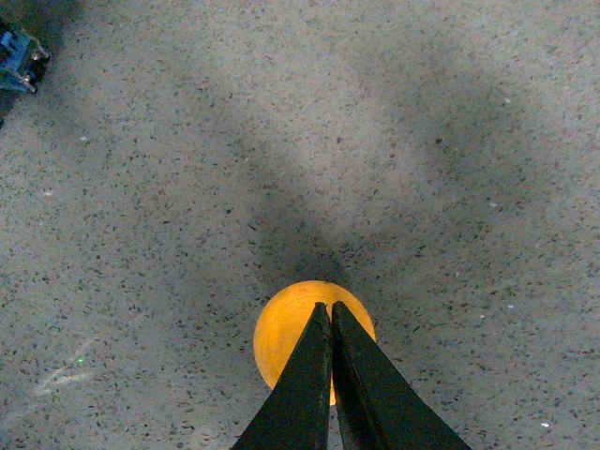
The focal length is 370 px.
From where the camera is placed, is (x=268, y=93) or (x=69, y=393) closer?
(x=69, y=393)

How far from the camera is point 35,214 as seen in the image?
0.21 m

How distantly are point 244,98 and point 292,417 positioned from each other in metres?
0.19

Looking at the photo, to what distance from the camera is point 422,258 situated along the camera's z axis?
18.6cm

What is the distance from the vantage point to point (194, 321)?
18.6 cm

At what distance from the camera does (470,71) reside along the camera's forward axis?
8.47 inches

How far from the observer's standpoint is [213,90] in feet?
0.72

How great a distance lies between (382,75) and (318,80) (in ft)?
0.12

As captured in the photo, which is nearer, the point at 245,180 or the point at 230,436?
the point at 230,436

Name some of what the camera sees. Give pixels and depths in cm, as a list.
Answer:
- button (279, 336): 11.4 cm

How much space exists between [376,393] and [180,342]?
0.457 ft

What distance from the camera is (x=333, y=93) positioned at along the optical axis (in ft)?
0.70

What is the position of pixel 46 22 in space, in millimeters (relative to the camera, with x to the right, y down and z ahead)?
(-168, -137, 245)

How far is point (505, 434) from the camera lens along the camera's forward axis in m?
0.16

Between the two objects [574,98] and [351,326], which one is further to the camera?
[574,98]

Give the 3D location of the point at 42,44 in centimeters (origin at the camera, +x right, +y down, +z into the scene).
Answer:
(-16.7, -12.0, 24.0)

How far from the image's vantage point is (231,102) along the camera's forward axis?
217 millimetres

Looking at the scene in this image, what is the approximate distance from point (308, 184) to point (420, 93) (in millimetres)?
84
